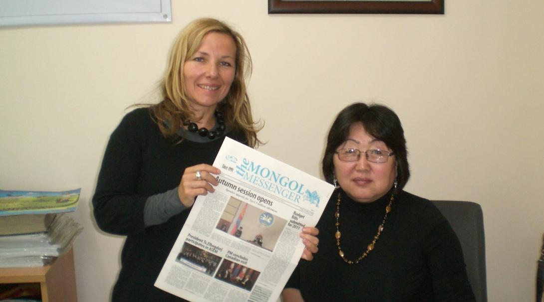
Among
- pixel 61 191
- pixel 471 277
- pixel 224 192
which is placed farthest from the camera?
pixel 61 191

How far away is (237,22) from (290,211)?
100 cm

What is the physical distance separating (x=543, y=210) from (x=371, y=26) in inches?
45.6

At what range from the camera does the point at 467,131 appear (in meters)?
2.03

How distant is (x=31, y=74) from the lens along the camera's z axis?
1.83m

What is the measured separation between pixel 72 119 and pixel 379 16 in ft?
4.41

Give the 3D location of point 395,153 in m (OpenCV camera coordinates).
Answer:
(0.34, 0.01, 1.27)

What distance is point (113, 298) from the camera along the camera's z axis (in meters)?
1.26

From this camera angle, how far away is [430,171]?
6.70 feet

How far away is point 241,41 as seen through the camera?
1.41 metres

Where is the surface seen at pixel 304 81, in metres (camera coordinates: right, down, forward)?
(0.14, -0.29, 1.93)

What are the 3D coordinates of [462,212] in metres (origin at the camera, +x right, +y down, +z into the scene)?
(0.61, 0.20, 1.47)

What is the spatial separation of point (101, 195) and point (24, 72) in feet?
3.17

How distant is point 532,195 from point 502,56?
0.64m

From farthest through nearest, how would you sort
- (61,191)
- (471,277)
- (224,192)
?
(61,191) → (471,277) → (224,192)

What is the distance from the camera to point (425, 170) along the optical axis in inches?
80.3

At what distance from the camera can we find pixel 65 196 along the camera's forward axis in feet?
5.49

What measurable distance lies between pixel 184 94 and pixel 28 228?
2.44 ft

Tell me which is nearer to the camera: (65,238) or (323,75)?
(65,238)

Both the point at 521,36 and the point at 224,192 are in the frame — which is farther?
the point at 521,36

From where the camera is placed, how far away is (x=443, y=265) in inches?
47.7

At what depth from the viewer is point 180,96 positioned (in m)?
1.28

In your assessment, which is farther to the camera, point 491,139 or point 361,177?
point 491,139
